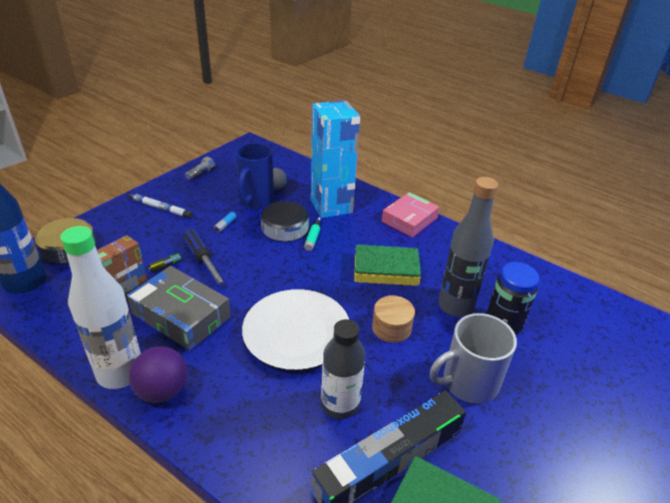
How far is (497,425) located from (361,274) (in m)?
0.319

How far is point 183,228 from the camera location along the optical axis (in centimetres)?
100.9

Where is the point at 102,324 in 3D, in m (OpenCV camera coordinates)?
(-0.272, 0.086, 0.665)

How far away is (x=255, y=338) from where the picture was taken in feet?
2.612

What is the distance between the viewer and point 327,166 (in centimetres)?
98.2

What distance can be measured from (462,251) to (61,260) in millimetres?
635

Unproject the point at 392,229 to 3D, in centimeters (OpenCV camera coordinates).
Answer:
(10.9, -4.3, 103.4)

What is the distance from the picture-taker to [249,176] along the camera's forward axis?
3.339ft

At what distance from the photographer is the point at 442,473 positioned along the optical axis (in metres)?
0.621

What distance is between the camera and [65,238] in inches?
24.02

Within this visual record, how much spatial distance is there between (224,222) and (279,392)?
1.247 feet

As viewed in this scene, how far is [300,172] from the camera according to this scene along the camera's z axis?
3.858ft

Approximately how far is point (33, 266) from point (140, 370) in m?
0.301

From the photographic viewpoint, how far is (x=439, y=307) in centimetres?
87.6

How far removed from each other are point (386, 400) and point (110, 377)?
35.8cm

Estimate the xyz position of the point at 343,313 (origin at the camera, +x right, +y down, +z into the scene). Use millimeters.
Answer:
(13, 94, 833)

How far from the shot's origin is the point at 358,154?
2.565 m

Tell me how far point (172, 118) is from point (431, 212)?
205.1 centimetres
